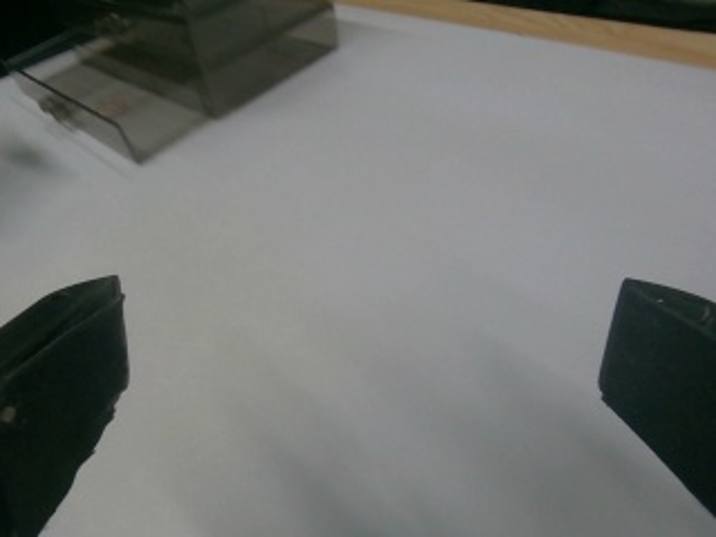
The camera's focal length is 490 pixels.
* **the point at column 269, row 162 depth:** 30.3 cm
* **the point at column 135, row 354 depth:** 20.7 cm
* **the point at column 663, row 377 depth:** 8.2 cm
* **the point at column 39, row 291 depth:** 24.0 cm
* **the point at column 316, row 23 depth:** 37.6 cm
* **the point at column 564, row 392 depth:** 18.0 cm
